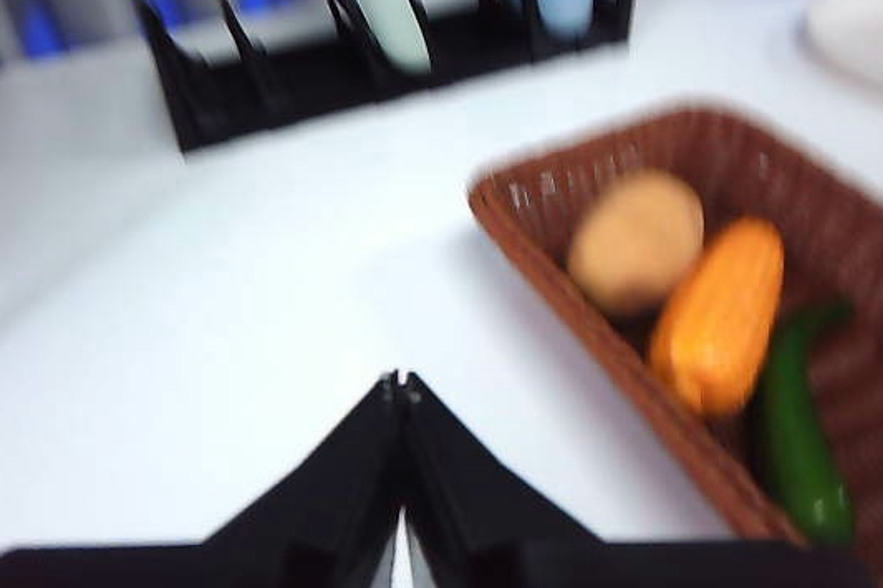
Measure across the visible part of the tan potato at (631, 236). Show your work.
Physical span ≈ 5.6 cm
Edge pixels: (594, 205), (680, 277)
Span in the image = sqrt((680 - 594)^2 + (277 - 205)^2) = 112 px
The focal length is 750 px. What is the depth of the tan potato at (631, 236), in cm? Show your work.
Distance from the camera = focal length * physical span / span in the image = 750 * 5.6 / 112 = 37.5 cm
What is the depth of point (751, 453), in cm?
35.1
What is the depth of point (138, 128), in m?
0.626
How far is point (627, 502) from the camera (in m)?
0.351
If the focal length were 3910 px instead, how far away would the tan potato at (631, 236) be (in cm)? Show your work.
Distance from the camera = focal length * physical span / span in the image = 3910 * 5.6 / 112 = 195.5 cm
